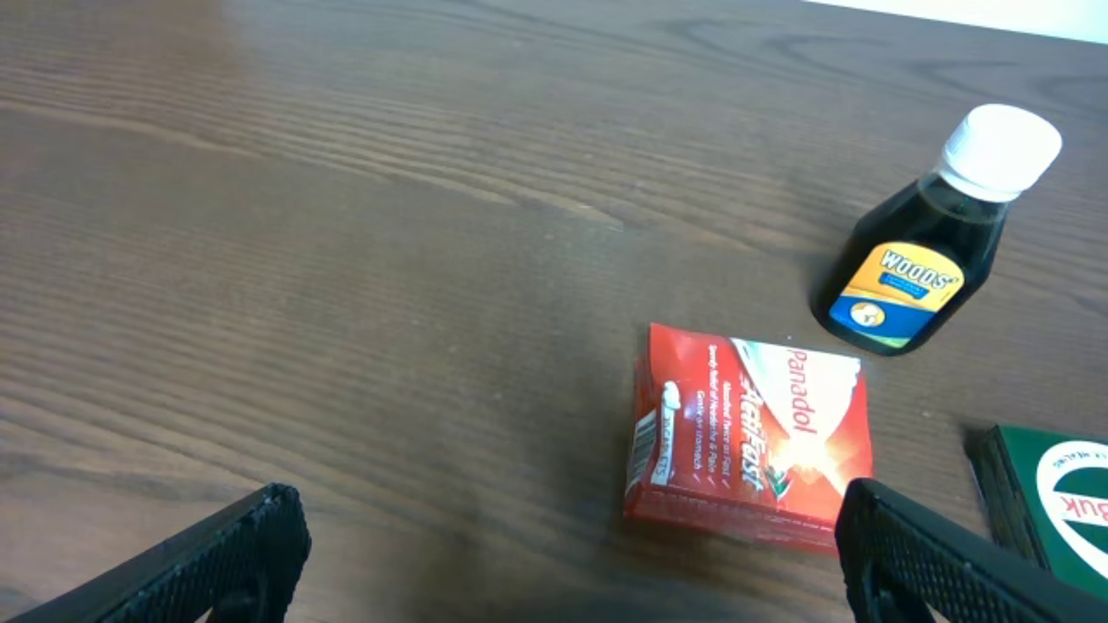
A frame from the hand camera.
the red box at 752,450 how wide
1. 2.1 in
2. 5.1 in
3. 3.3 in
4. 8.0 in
3
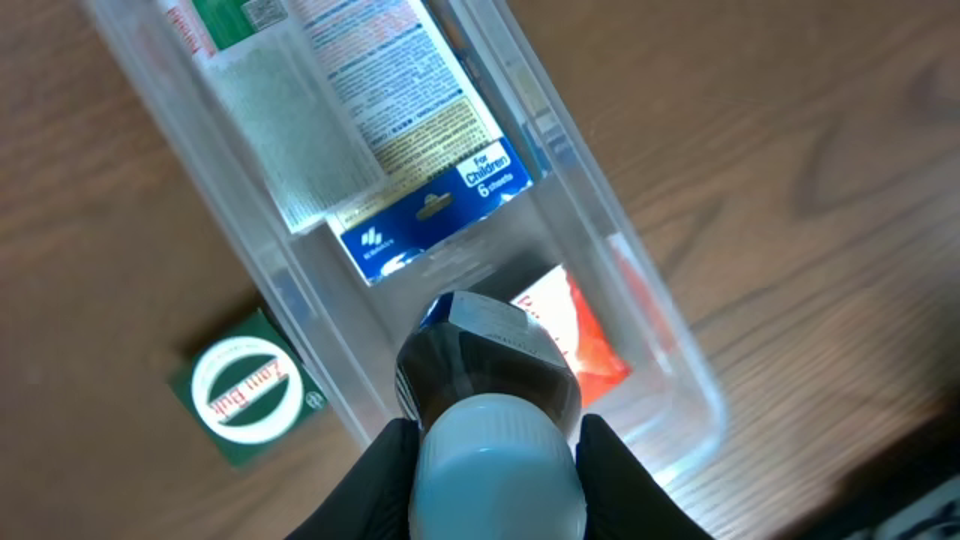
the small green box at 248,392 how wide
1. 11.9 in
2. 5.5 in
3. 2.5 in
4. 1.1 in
3
